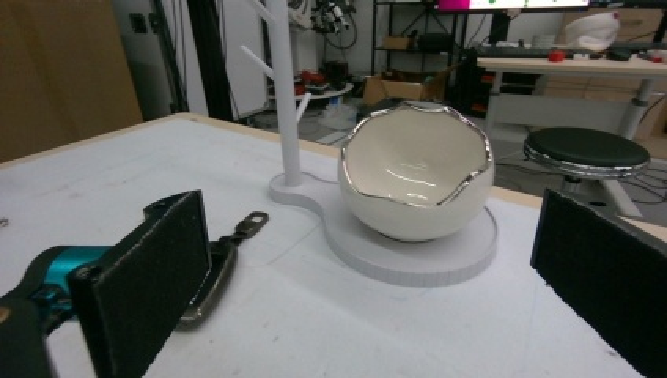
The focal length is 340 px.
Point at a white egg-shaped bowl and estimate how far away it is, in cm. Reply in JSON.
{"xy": [416, 161], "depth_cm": 35.0}
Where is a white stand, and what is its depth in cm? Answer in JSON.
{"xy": [442, 262], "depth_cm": 28.2}
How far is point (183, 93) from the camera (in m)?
1.494
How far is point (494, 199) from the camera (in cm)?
40.4
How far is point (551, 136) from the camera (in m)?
1.117
